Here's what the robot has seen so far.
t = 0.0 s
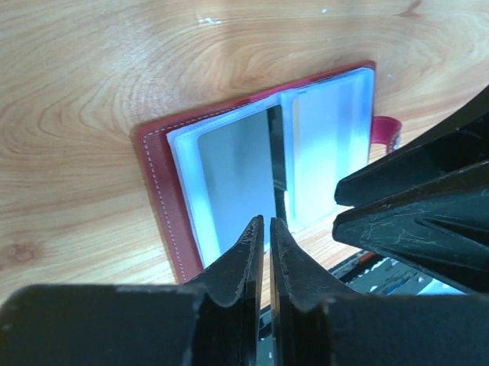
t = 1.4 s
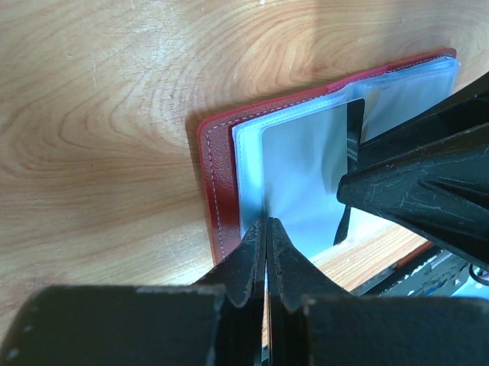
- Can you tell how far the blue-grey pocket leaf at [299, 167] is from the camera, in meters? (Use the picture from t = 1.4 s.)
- 0.146 metres.
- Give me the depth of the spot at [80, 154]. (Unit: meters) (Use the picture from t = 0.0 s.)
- 0.140 metres.
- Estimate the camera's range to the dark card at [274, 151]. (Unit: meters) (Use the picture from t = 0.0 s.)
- 0.188 metres.
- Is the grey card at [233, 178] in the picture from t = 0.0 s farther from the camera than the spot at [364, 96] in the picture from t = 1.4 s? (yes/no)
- Yes.
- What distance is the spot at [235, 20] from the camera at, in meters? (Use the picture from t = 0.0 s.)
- 0.153 metres.
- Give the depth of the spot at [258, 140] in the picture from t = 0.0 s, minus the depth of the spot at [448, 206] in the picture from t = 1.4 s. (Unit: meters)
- 0.052 metres.
